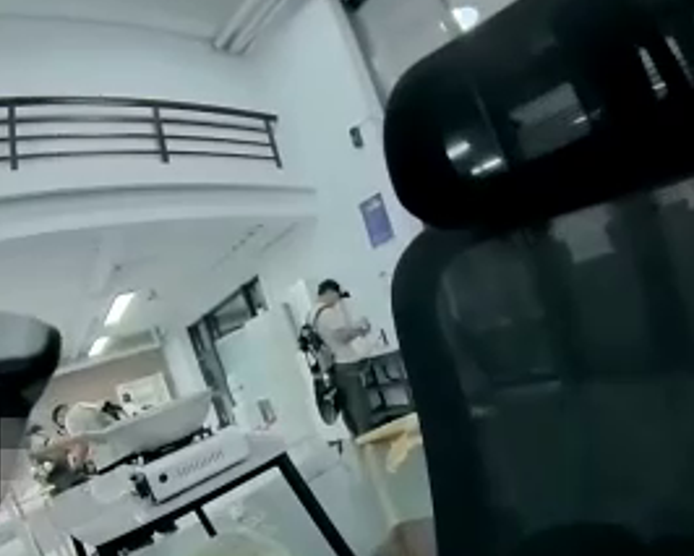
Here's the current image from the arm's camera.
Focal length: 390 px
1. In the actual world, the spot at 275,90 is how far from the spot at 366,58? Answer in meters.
roughly 1.16 m
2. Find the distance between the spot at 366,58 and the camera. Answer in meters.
roughly 4.26 m
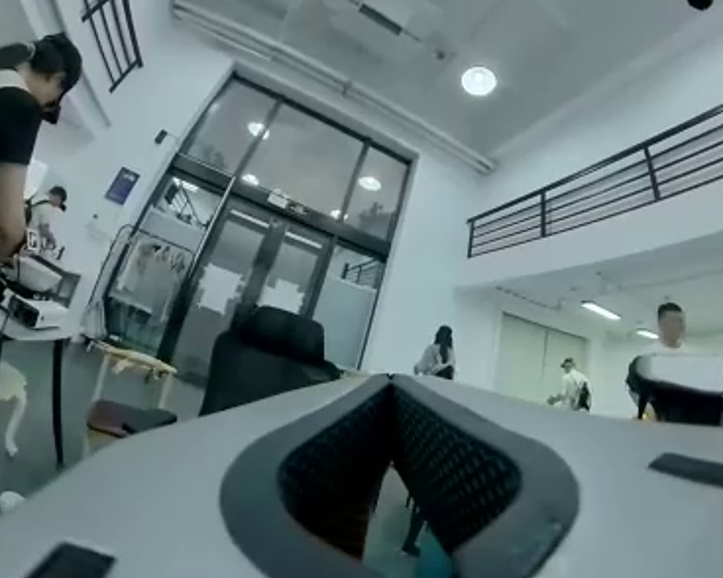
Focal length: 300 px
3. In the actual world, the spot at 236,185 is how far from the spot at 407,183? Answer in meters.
roughly 2.87 m
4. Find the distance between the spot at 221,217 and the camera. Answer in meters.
roughly 3.95 m
